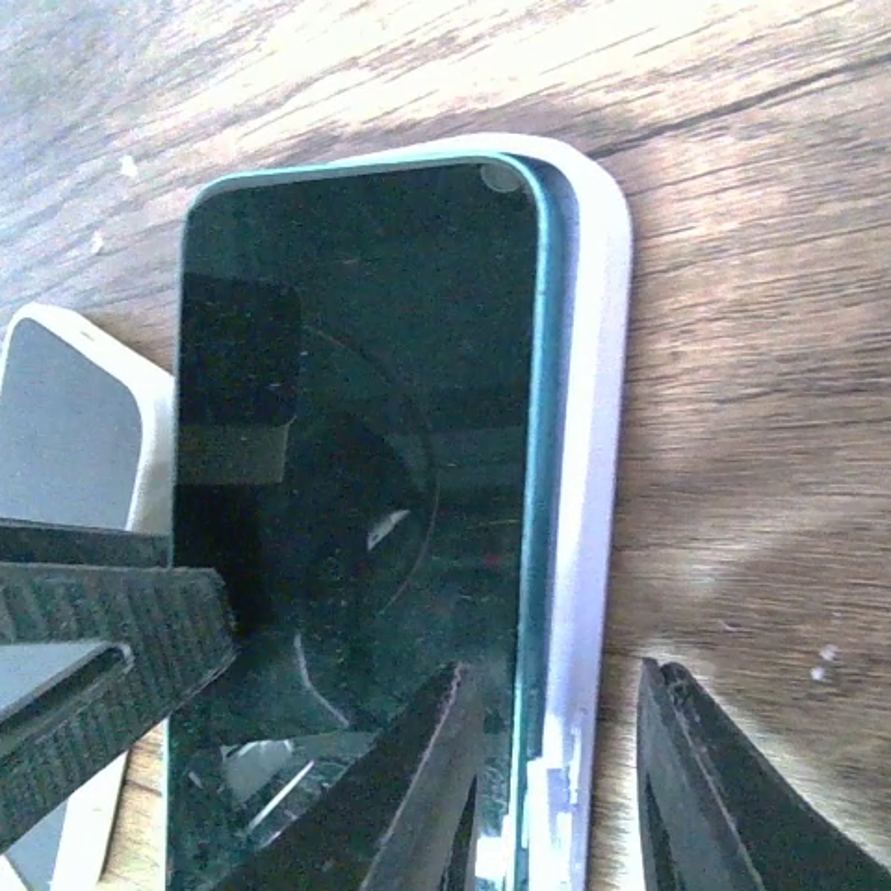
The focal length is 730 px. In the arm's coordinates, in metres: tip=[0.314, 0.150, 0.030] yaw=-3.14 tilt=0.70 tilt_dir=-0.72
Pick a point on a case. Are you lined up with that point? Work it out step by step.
Case: pixel (598, 372)
Spot straight below the gripper: (579, 695)
Error right in the picture ≈ 0.000 m
Error up in the picture ≈ 0.045 m
Picture right, in the arm's axes = (cos(yaw), sin(yaw)) = (cos(-3.14), sin(-3.14)) = (-1.000, -0.002)
Picture up, in the arm's axes = (-sin(yaw), cos(yaw)) = (0.002, -1.000)
Move = error right × picture right + error up × picture up = 0.000 × (-1.000, -0.002) + 0.045 × (0.002, -1.000) = (0.000, -0.045) m
Goal = tip + move = (0.314, 0.150) + (0.000, -0.045) = (0.314, 0.105) m
Distance to move = √(0.000² + (-0.045)²) = 0.045 m
Lined up (within 0.02 m)? 0.045 ≥ 0.02, so no
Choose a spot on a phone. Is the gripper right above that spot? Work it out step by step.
Phone: pixel (366, 372)
Spot straight below the gripper: (579, 695)
Error right in the picture ≈ -0.038 m
Error up in the picture ≈ 0.046 m
Picture right, in the arm's axes = (cos(yaw), sin(yaw)) = (cos(-3.14), sin(-3.14)) = (-1.000, -0.002)
Picture up, in the arm's axes = (-sin(yaw), cos(yaw)) = (0.002, -1.000)
Move = error right × picture right + error up × picture up = -0.038 × (-1.000, -0.002) + 0.046 × (0.002, -1.000) = (0.038, -0.046) m
Goal = tip + move = (0.314, 0.150) + (0.038, -0.046) = (0.352, 0.104) m
Distance to move = √(0.038² + (-0.046)²) = 0.060 m
Lined up (within 0.02 m)? 0.060 ≥ 0.02, so no
